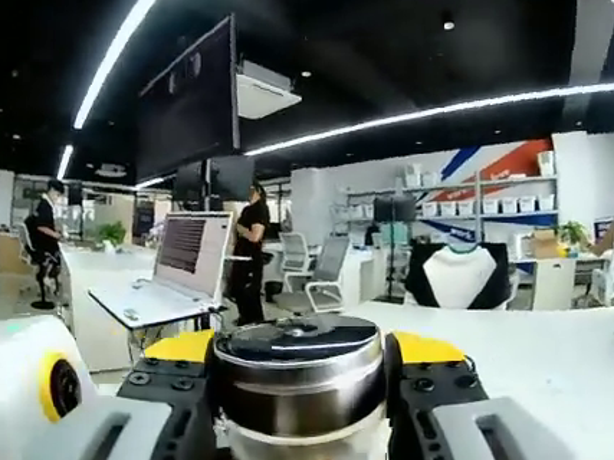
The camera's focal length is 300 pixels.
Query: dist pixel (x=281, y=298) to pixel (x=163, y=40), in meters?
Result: approximately 2.81 m
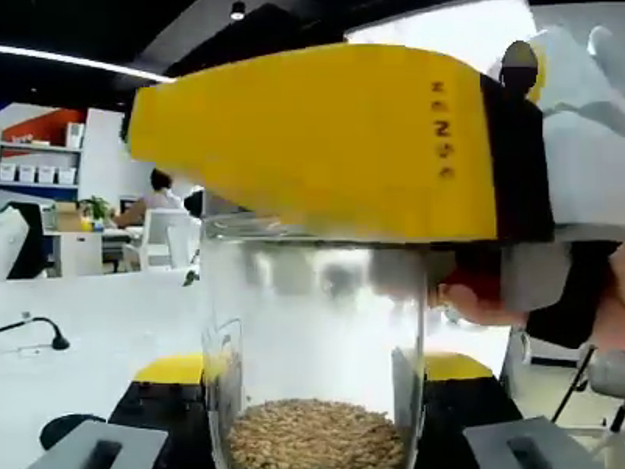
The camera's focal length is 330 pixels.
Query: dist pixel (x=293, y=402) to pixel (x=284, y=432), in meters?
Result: approximately 0.01 m
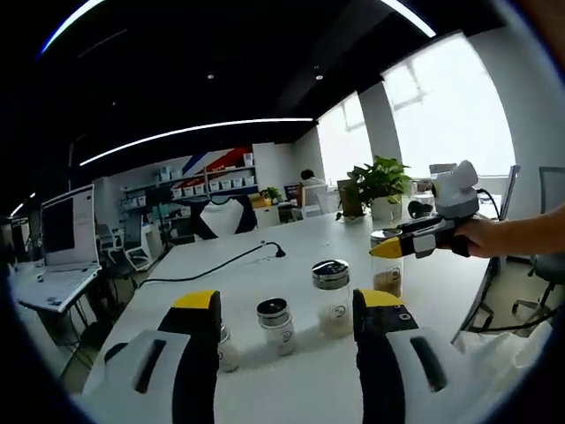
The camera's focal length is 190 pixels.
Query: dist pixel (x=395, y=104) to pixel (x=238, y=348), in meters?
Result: approximately 3.11 m
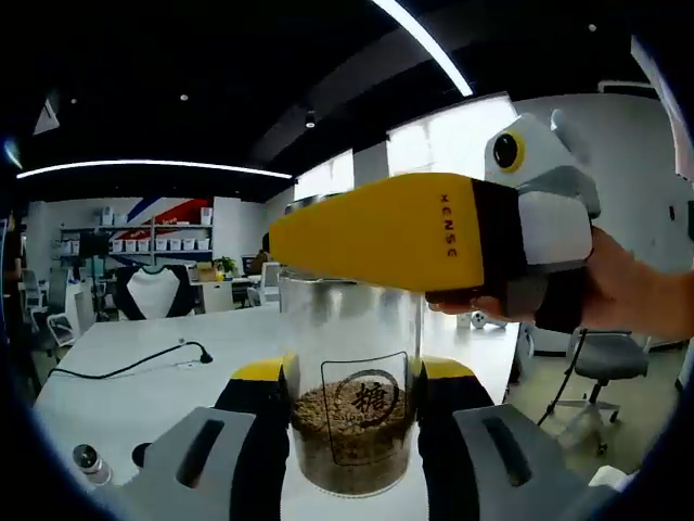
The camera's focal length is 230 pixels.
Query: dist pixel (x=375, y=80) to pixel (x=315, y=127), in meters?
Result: approximately 1.24 m
